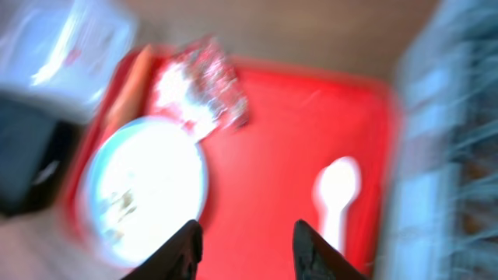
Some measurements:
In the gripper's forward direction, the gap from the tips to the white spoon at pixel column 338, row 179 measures 0.18 metres.
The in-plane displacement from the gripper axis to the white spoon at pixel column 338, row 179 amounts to 0.10 metres to the right and 0.09 metres down.
